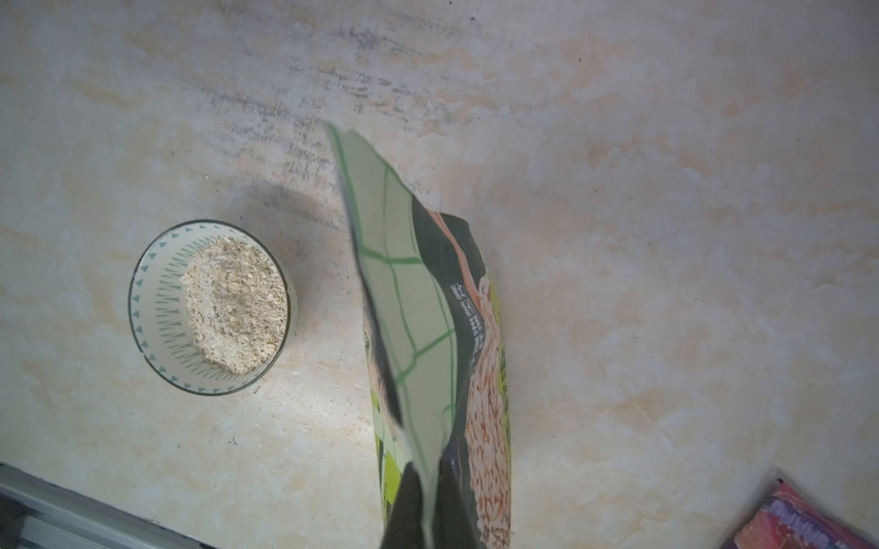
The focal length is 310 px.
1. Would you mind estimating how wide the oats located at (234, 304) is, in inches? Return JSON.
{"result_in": 3.1}
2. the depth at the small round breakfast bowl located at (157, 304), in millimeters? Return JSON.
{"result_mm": 224}
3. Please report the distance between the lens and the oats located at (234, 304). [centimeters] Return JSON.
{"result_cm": 22.9}
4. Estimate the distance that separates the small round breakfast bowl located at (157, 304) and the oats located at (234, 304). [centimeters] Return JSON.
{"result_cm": 5.3}
